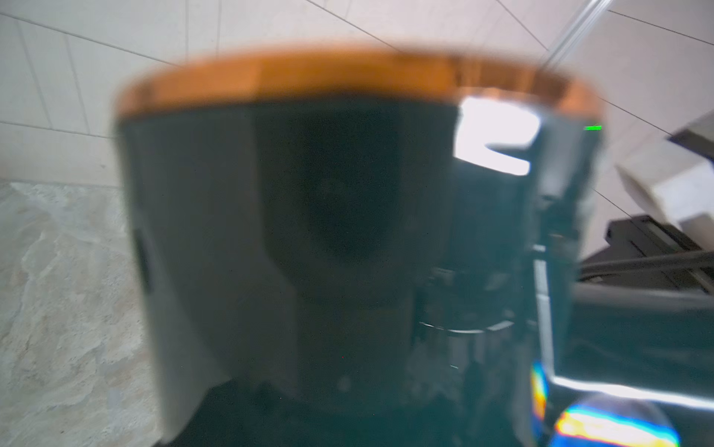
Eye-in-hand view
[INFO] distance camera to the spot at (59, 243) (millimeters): 314
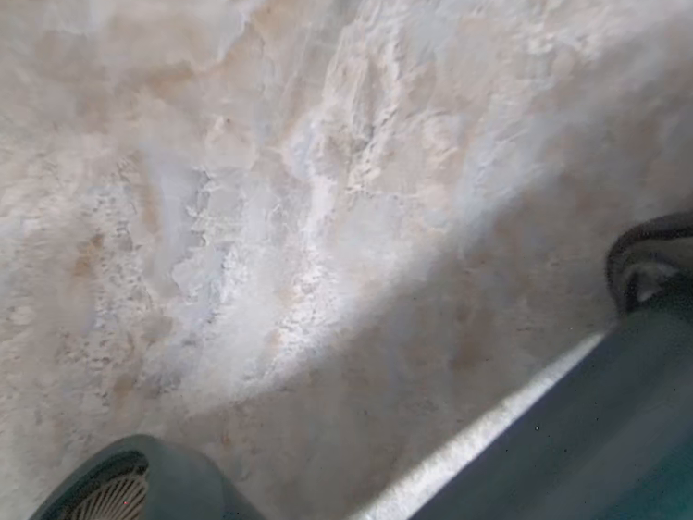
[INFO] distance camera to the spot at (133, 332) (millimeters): 145
